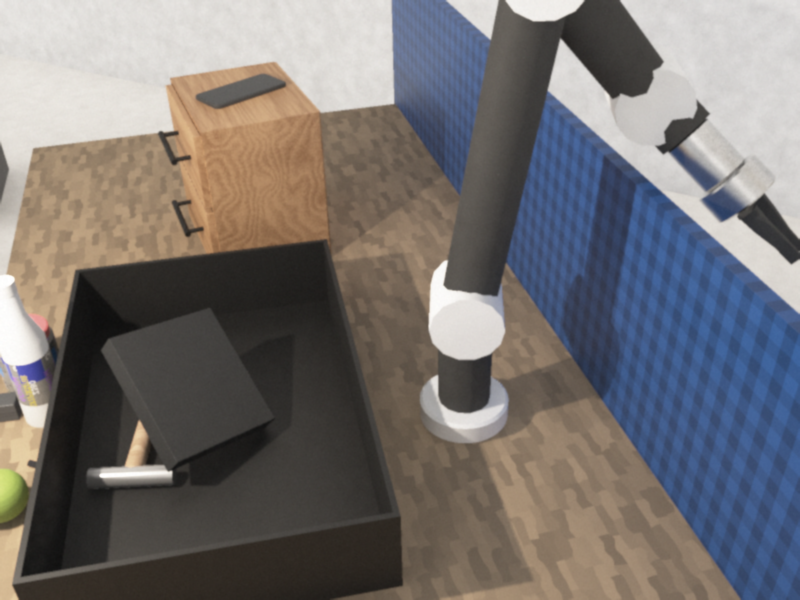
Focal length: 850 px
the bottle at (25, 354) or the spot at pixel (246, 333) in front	the bottle at (25, 354)
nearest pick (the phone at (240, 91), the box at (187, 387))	the box
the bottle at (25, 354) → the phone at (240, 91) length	59 cm
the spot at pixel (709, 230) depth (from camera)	312 cm
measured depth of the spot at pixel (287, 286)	143 cm
